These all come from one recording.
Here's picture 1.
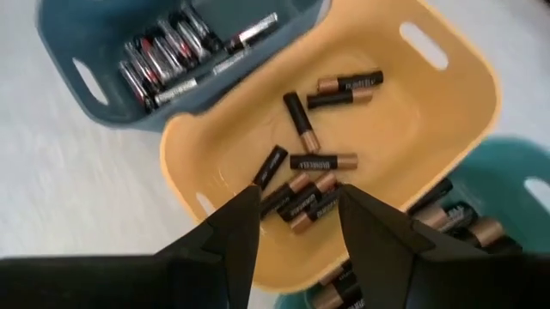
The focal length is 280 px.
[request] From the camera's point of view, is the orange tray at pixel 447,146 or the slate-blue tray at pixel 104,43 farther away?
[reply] The slate-blue tray
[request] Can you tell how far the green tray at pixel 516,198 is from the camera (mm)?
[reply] About 149 millimetres
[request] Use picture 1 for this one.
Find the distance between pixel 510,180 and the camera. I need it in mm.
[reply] About 145 millimetres
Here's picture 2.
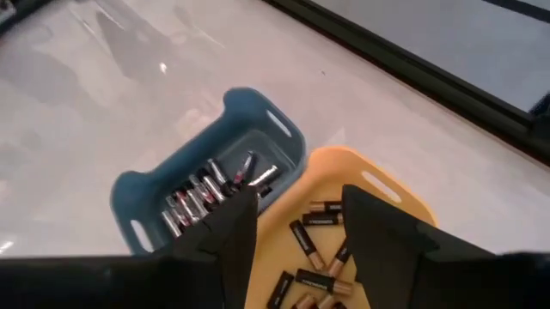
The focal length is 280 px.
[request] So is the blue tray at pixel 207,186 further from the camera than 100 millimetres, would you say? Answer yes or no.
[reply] Yes
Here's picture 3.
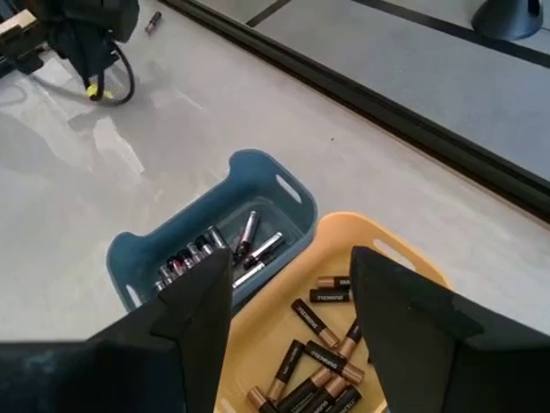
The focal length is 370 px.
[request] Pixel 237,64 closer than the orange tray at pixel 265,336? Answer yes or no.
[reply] No
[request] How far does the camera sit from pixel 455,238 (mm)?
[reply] About 302 millimetres
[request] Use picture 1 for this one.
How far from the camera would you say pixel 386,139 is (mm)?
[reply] About 183 millimetres
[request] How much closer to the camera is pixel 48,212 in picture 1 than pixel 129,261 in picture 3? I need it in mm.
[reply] 99 millimetres
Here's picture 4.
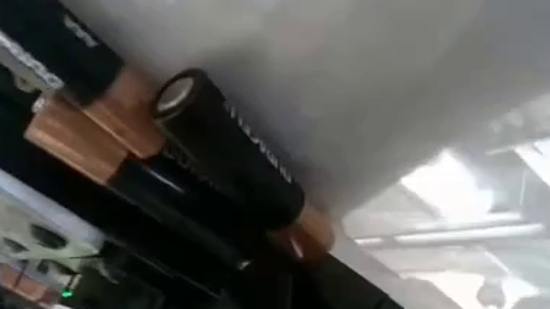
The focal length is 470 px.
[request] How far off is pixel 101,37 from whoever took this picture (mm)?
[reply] About 73 millimetres
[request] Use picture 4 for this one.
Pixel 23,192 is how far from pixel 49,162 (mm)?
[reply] About 8 millimetres
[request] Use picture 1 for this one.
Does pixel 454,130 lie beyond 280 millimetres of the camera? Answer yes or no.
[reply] No
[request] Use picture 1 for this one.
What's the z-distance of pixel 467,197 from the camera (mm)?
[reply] About 171 millimetres
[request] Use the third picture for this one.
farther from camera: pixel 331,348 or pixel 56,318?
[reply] Pixel 56,318
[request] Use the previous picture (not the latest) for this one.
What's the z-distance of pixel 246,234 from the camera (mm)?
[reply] About 325 millimetres
